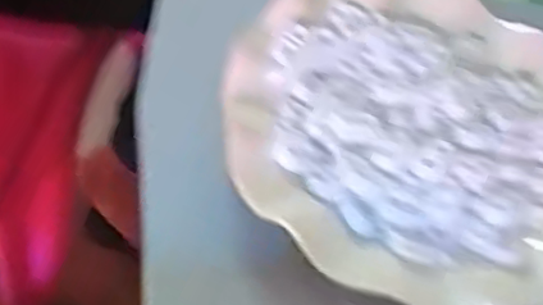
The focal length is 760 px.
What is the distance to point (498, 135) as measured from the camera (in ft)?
1.141

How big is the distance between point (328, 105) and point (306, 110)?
0.011m

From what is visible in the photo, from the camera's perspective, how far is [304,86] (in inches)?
13.76

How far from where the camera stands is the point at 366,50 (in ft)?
1.208

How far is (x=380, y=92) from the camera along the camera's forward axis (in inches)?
13.97

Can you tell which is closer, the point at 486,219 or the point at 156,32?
the point at 486,219

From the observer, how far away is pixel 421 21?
0.389m

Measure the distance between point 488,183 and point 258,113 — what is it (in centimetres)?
10.4

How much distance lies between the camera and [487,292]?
30.8cm

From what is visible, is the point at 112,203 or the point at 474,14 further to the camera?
the point at 112,203

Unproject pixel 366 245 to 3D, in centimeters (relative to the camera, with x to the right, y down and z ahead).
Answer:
(3.9, 3.8, 31.1)

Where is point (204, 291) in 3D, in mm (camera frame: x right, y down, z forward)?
(-27, 56, 306)

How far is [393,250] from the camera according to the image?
310mm

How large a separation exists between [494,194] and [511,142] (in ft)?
0.099

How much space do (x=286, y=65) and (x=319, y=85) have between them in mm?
18

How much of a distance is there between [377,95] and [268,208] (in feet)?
0.289

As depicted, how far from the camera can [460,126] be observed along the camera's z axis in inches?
13.47

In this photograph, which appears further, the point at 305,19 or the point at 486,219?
the point at 305,19

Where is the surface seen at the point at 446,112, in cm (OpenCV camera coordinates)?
(7.9, -1.8, 34.5)

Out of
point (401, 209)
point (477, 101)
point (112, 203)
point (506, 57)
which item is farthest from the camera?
point (112, 203)

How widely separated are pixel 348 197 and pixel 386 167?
0.021 meters

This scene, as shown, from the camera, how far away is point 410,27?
381 millimetres

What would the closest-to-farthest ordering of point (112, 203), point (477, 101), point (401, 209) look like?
point (401, 209)
point (477, 101)
point (112, 203)
